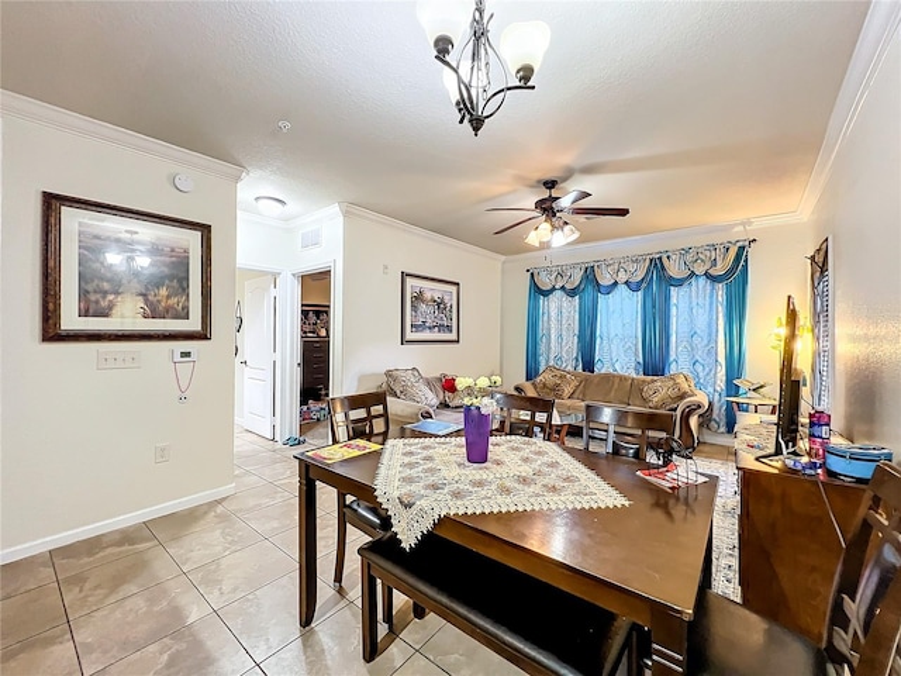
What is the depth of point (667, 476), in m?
1.508
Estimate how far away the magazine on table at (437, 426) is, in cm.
226.2
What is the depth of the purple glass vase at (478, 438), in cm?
161.7
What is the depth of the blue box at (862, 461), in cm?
151.2
